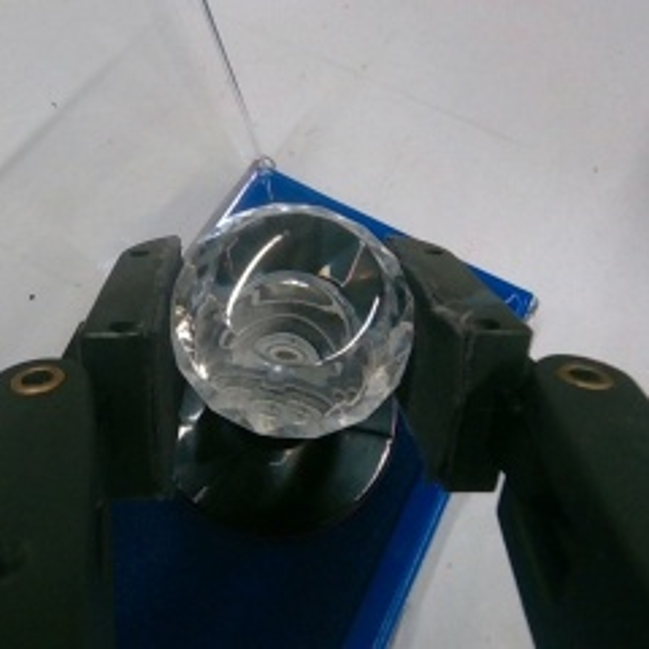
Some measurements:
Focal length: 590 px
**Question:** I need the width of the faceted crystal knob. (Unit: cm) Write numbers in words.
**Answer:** Three centimetres

